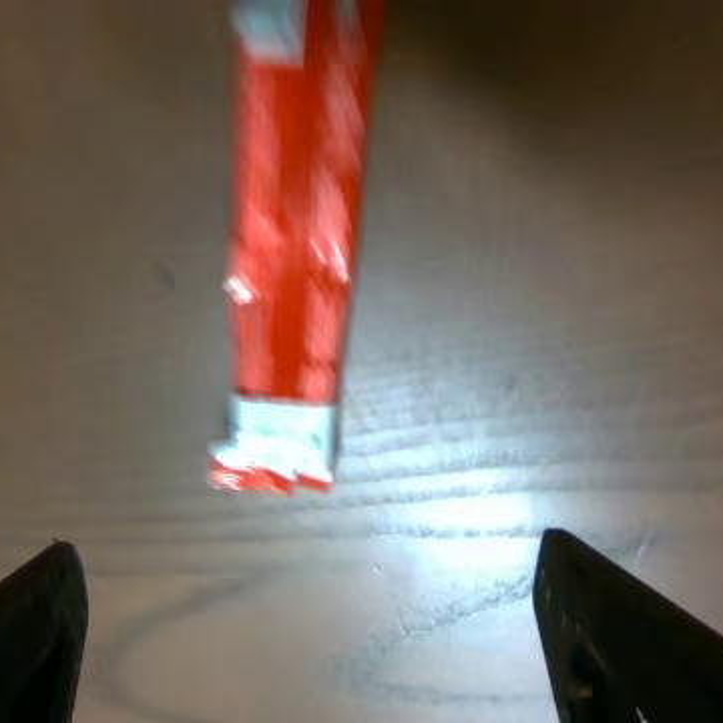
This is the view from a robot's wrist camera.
The vertical component of the red packet at (310,39)'s offset from the gripper axis, in the wrist image, is 76 millimetres up.
Compared with the fingertips, the red packet at (310,39) sits off to the side by 2 millimetres to the right.
